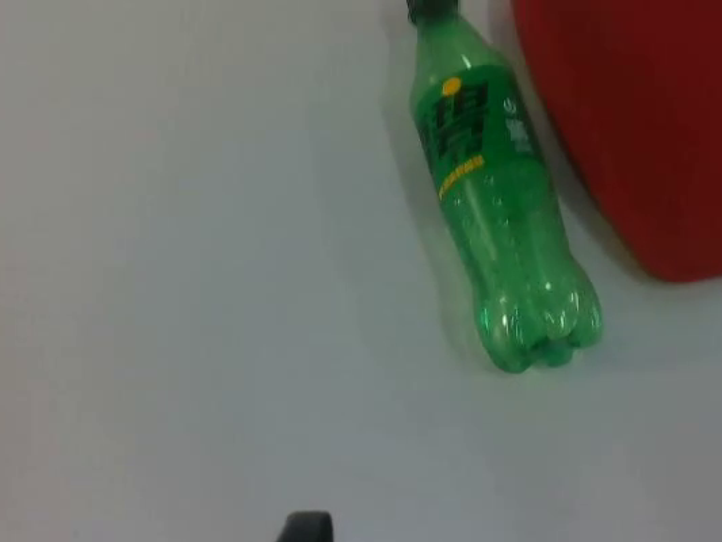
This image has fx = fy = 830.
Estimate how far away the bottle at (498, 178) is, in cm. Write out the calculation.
Physical size ≈ 5.8 cm
Edge pixels: (437, 197), (545, 164)
Apparent size = sqrt((545 - 437)^2 + (197 - 164)^2) = 113 px
Depth = focal length * physical size / apparent size = 830 * 5.8 / 113 = 42.6 cm
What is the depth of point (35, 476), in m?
0.396
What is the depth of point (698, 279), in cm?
47.6
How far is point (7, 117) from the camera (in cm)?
47.0
